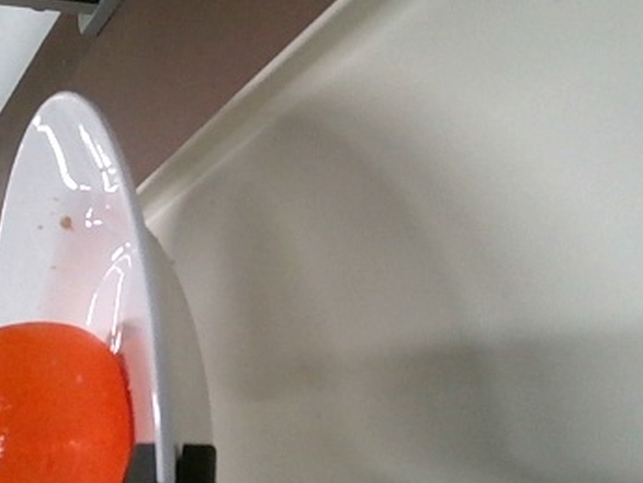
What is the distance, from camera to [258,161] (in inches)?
10.32

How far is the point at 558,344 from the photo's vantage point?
167 mm

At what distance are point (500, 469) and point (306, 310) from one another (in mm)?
84

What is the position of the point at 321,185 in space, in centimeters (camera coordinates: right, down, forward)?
(-0.1, -1.8, 23.3)

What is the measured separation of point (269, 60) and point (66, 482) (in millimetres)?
155

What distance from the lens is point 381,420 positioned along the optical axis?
21.5 centimetres

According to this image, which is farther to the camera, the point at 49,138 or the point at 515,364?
the point at 49,138

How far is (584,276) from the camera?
0.16 metres

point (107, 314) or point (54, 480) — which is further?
point (107, 314)

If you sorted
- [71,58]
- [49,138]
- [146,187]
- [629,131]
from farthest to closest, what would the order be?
[71,58]
[146,187]
[49,138]
[629,131]

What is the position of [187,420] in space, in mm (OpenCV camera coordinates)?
(-30, 40, 158)

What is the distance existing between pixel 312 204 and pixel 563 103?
0.09 m

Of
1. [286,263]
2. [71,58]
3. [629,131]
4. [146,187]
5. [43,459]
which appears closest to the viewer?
[629,131]

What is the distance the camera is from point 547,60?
0.543 feet

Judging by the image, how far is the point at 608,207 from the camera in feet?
0.51

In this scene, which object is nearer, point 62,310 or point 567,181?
point 567,181

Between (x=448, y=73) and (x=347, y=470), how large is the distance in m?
0.12

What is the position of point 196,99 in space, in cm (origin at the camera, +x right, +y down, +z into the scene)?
(-5.3, -6.0, 30.0)

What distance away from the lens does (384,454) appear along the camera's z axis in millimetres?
214

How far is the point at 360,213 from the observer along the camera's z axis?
0.717 ft

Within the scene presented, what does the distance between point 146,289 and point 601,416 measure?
9.9 cm

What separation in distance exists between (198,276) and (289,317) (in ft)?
0.22

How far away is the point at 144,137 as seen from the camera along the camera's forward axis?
34.7cm
